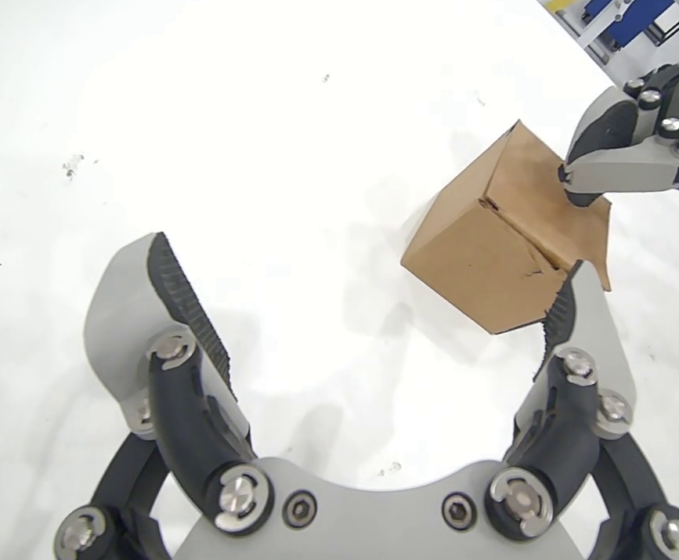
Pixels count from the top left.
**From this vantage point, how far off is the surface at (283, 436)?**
About 18.3 cm

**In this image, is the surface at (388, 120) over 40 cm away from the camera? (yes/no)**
No

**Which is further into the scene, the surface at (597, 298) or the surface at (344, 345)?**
The surface at (344, 345)

